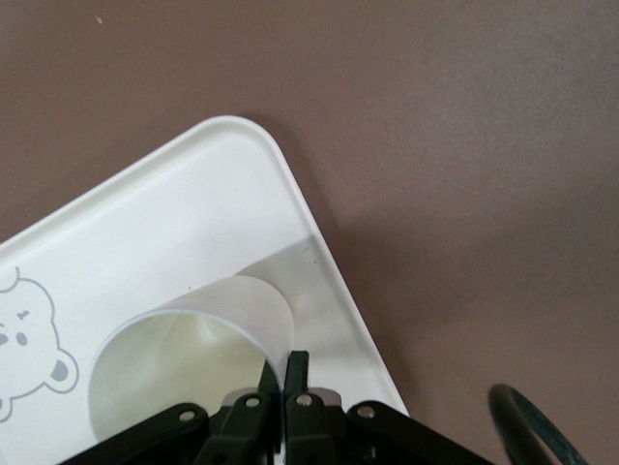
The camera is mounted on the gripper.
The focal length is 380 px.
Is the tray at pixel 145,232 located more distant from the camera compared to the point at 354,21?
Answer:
yep
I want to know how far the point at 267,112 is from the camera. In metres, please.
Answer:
0.205 m
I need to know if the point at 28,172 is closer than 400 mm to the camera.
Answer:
yep
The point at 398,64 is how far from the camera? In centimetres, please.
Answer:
19.0 cm
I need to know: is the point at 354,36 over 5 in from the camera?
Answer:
yep
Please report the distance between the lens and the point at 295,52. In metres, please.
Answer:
0.199 m
